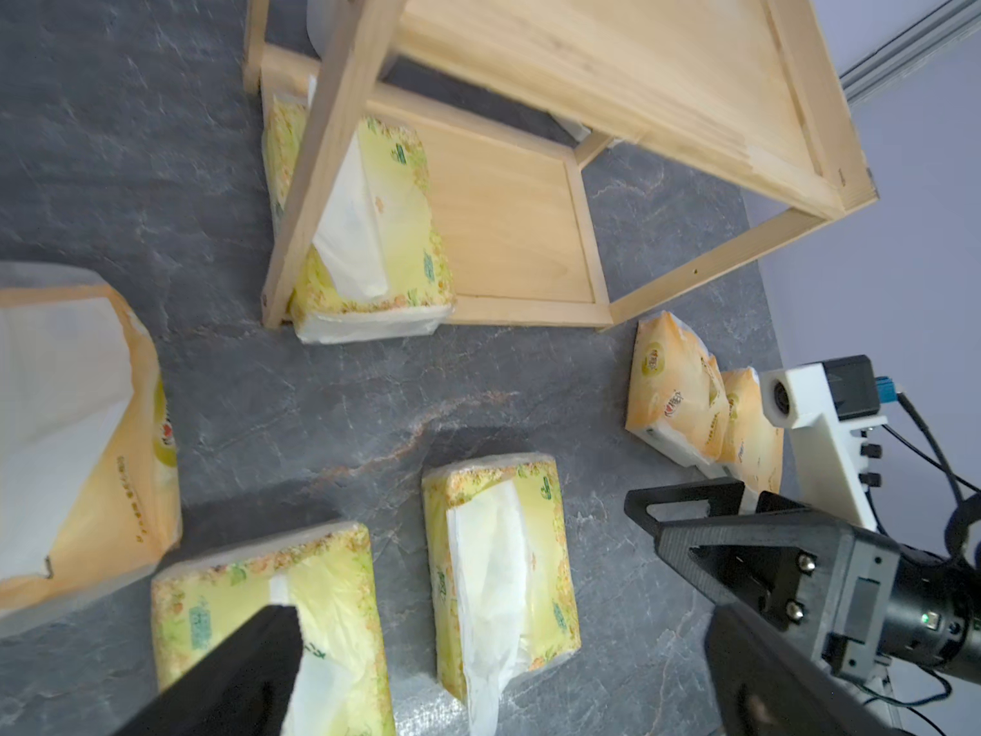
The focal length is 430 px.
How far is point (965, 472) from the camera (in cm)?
55.5
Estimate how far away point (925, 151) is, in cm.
60.9
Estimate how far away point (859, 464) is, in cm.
21.2
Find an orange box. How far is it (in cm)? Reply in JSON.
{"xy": [6, 429], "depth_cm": 18.0}
